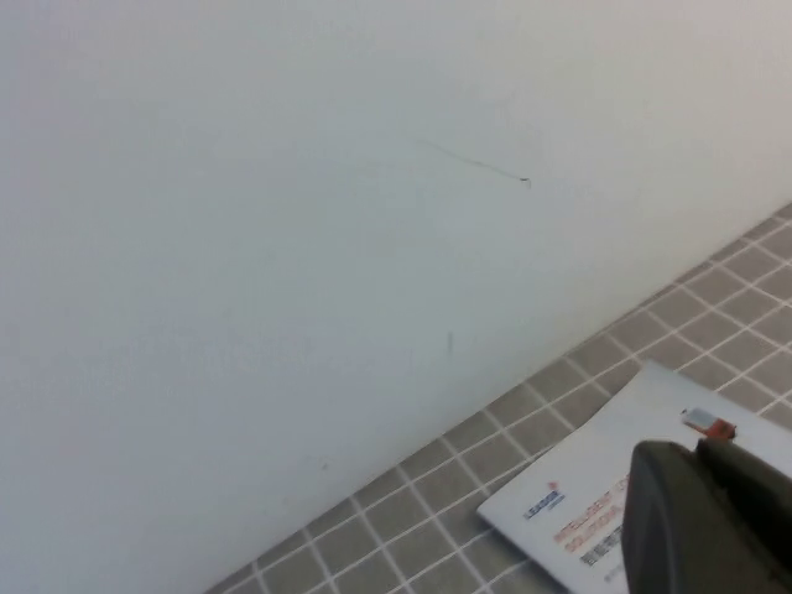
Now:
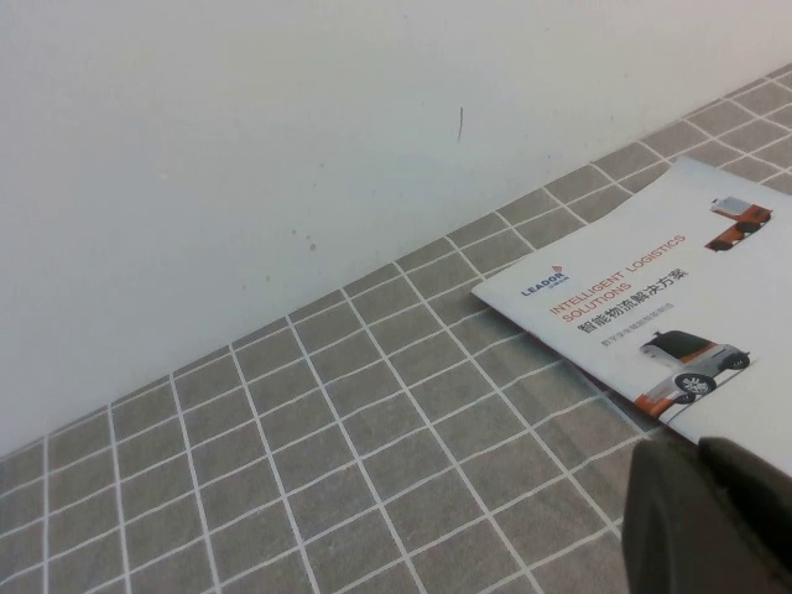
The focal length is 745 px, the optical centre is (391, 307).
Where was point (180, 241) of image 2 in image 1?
[210, 492]
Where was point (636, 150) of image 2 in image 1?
[605, 343]
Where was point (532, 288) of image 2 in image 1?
[533, 510]
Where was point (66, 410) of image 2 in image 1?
out of view
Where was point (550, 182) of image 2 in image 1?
[530, 377]
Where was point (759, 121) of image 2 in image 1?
[712, 313]
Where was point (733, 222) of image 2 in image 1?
[703, 436]
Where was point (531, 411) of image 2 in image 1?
out of view
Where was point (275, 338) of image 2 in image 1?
[297, 557]
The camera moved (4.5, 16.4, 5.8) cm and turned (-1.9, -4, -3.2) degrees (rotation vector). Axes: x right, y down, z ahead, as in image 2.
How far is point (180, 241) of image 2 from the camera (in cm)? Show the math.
Same point in image 1: (210, 492)
Lens distortion: small
With the camera's turn undone = (210, 492) rotated by (1.9, 4, 3.2) degrees = (256, 455)
Shift in y = 455 − 241 = 214 px
Pixels from centre = 455 − 307 = 148 px
Depth = (focal length × move down − pixels from centre × move ahead) / shift = (745 × 16.4 − 148 × 5.8) / 214 = (12218 − 858.4) / 214 = 11359.6 / 214 = 53.1 cm
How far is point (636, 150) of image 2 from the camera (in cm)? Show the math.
Same point in image 1: (605, 343)
Lens distortion: small
With the camera's turn undone = (605, 343) rotated by (1.9, 4, 3.2) degrees = (660, 332)
Shift in y = 332 − 150 = 182 px
Pixels from centre = 332 − 307 = 25 px
Depth = (focal length × move down − pixels from centre × move ahead) / shift = (745 × 16.4 − 25 × 5.8) / 182 = (12218 − 145) / 182 = 12073 / 182 = 66.3 cm
